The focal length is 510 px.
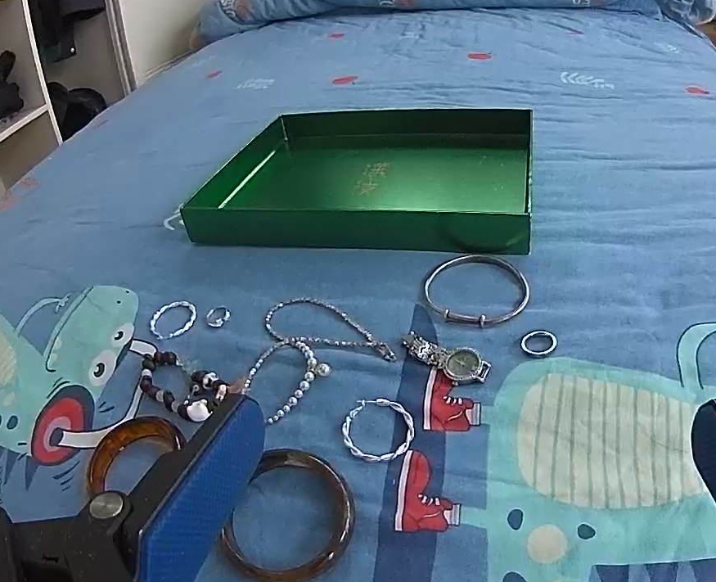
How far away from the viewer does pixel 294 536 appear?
0.767ft

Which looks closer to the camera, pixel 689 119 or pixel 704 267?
pixel 704 267

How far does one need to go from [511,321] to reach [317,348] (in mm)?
126

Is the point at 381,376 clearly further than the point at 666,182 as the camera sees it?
No

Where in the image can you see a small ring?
(538, 342)

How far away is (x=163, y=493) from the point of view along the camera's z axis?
0.244 ft

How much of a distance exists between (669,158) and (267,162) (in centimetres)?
44.0

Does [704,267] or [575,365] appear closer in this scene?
[575,365]

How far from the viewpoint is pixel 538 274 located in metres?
0.337

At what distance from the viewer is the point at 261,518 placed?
0.244 m

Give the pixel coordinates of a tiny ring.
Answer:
(218, 318)

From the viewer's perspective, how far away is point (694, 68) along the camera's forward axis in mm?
704

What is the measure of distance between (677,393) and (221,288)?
0.332 metres

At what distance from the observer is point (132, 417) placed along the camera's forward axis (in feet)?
0.992

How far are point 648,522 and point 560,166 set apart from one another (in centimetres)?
35.6

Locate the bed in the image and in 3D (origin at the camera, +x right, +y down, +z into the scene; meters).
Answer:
[631,119], at (0.327, -0.210, 0.524)

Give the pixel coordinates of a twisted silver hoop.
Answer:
(379, 430)

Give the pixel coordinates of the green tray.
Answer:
(353, 230)

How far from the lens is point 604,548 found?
19.2 centimetres

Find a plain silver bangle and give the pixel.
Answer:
(477, 289)

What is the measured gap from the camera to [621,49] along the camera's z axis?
809mm

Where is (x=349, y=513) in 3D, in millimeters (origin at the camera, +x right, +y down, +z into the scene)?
(-9, 110, 234)

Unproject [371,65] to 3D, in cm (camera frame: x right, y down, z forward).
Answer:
(1.0, -40.1, 84.3)
